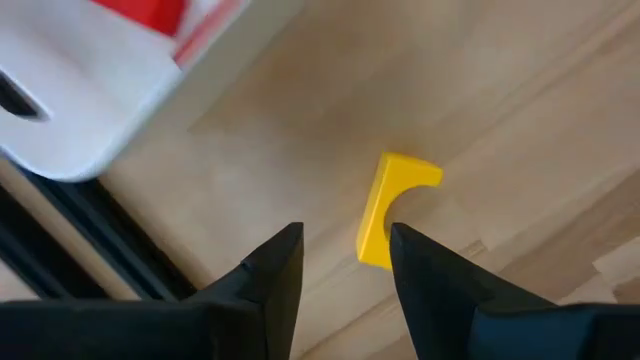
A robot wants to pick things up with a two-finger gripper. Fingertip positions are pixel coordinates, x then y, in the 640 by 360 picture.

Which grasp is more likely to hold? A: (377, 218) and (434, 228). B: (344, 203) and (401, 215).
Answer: B

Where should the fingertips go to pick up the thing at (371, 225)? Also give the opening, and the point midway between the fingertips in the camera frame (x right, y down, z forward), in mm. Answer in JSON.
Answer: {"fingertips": [[349, 191], [402, 208]], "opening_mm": 34, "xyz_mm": [33, 10, 197]}

